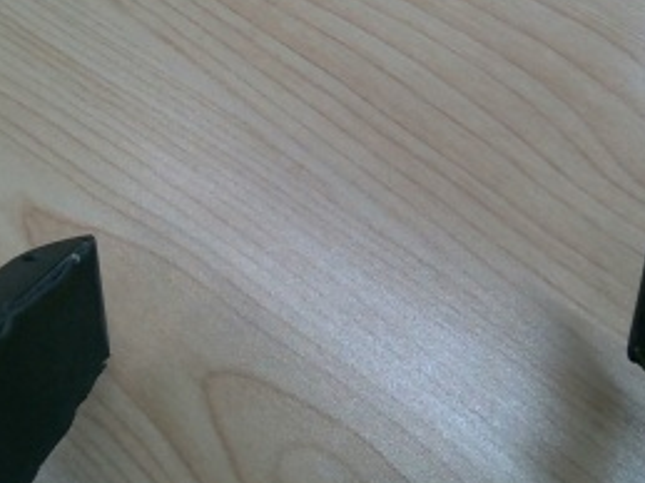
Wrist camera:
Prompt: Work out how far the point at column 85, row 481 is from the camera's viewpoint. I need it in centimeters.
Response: 9.7

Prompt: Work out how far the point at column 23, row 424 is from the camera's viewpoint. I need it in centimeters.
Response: 6.6

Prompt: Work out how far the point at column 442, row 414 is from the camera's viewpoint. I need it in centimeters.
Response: 10.2

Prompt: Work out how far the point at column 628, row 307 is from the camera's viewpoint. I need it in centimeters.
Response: 11.1

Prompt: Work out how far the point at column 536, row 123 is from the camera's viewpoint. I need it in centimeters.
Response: 13.1

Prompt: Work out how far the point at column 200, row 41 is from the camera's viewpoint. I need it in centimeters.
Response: 14.4

